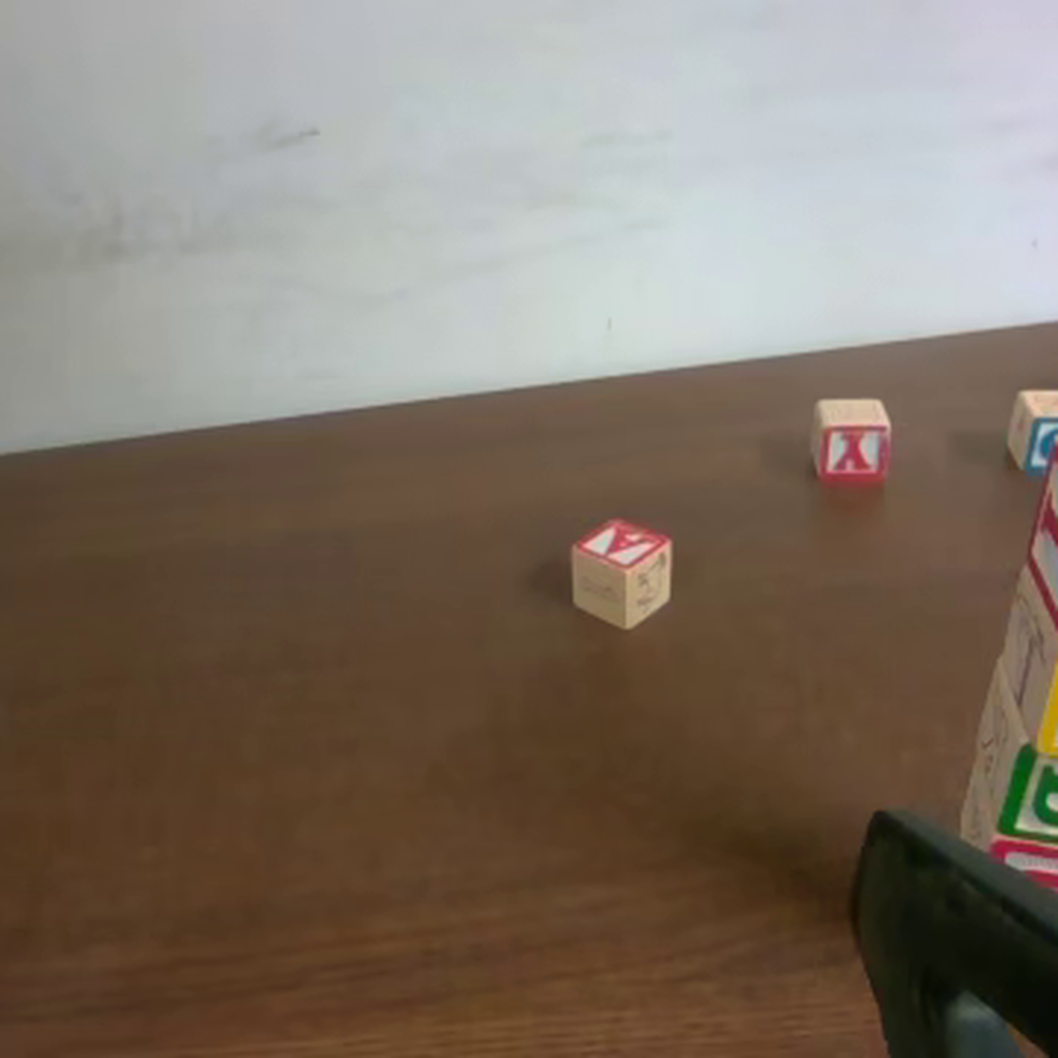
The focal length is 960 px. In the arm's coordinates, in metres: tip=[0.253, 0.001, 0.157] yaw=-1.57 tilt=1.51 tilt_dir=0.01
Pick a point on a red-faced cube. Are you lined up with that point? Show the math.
Red-faced cube: pixel (850, 445)
Going straight down, the gripper lands: below the picture
Offset right in the picture ≈ 0.207 m
Offset up in the picture ≈ 0.359 m
Picture right, in the arm's axes = (cos(yaw), sin(yaw)) = (cos(-1.57), sin(-1.57)) = (0.001, -1.000)
Picture up, in the arm's axes = (-sin(yaw), cos(yaw)) = (1.000, 0.001)
Move = offset right · picture right + offset up · picture up = 0.207 · (0.001, -1.000) + 0.359 · (1.000, 0.001) = (0.359, -0.207) m
Goal = tip + move = (0.253, 0.001) + (0.359, -0.207) = (0.612, -0.206) m
Distance to move = √(0.359² + (-0.207)²) = 0.414 m
Lined up (within 0.02 m)? 0.414 ≥ 0.02, so no
